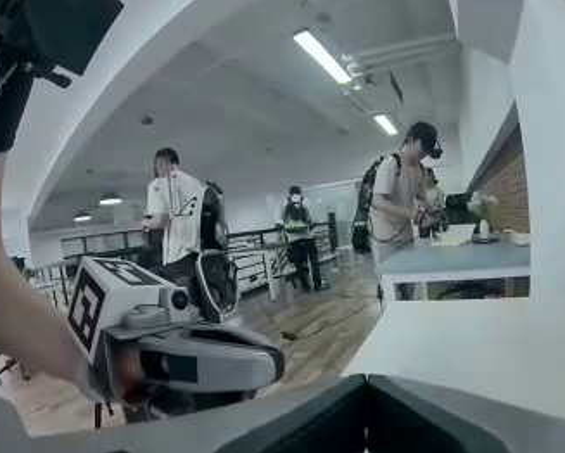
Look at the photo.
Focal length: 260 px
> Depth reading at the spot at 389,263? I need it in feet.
About 3.8 ft
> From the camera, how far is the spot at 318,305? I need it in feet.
About 10.5 ft
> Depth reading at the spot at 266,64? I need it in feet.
About 10.8 ft
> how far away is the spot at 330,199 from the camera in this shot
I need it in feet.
About 15.6 ft
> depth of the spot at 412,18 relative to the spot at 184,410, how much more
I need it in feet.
About 6.5 ft
